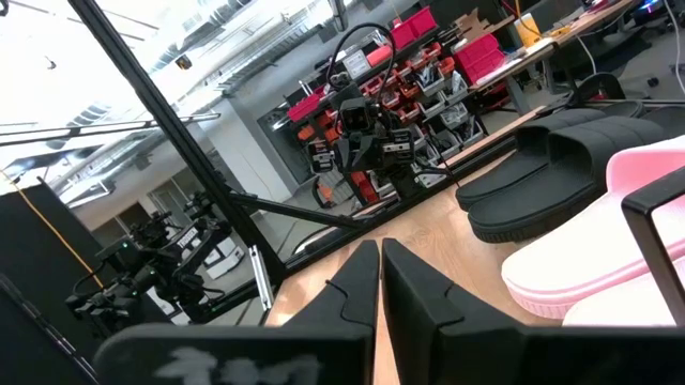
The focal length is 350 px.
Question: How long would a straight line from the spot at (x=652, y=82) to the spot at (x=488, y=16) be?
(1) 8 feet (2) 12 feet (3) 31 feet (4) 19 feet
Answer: (1) 8 feet

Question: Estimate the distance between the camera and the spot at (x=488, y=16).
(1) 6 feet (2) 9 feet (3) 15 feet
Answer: (3) 15 feet

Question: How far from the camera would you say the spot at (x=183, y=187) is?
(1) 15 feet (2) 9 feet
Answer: (1) 15 feet

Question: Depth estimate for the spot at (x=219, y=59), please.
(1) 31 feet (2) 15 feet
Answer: (2) 15 feet

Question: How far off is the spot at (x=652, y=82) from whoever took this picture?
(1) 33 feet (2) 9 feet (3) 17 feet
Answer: (2) 9 feet

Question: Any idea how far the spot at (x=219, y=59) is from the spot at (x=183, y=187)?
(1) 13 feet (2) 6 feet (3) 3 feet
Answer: (2) 6 feet

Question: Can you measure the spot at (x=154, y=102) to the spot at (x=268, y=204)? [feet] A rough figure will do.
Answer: 1 foot

